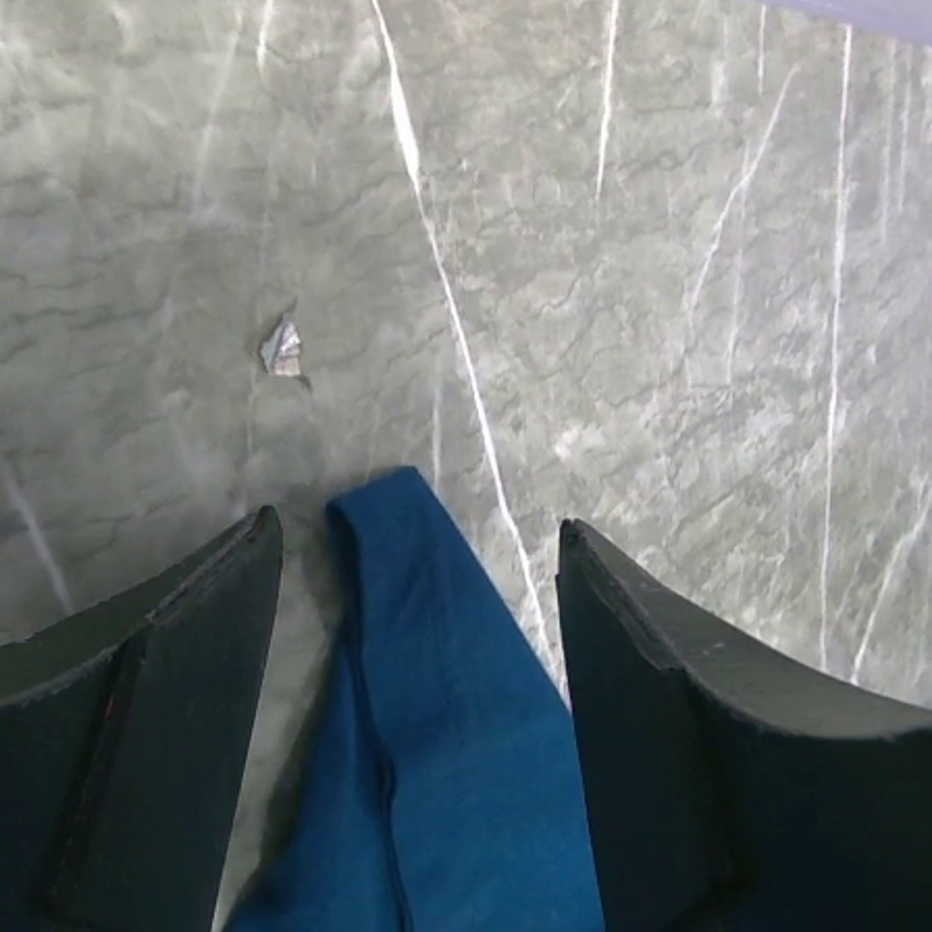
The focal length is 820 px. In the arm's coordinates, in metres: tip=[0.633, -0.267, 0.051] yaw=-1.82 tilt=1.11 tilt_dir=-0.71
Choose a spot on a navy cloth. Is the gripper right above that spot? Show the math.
Navy cloth: pixel (444, 806)
Going straight down, the gripper lands at: (346, 528)
Error right in the picture: about 0.030 m
Error up in the picture: about -0.064 m
Picture right, in the arm's axes = (cos(yaw), sin(yaw)) = (cos(-1.82), sin(-1.82)) = (-0.247, -0.969)
Picture up, in the arm's axes = (-sin(yaw), cos(yaw)) = (0.969, -0.247)
Move = error right * picture right + error up * picture up = 0.030 * (-0.247, -0.969) + (-0.064) * (0.969, -0.247) = (-0.069, -0.013) m
Target = tip + move = (0.633, -0.267) + (-0.069, -0.013) = (0.564, -0.280) m
Length of the move = sqrt((-0.069)^2 + (-0.013)^2) = 0.070 m
Lined up (within 0.02 m)? 0.070 >= 0.02, so no
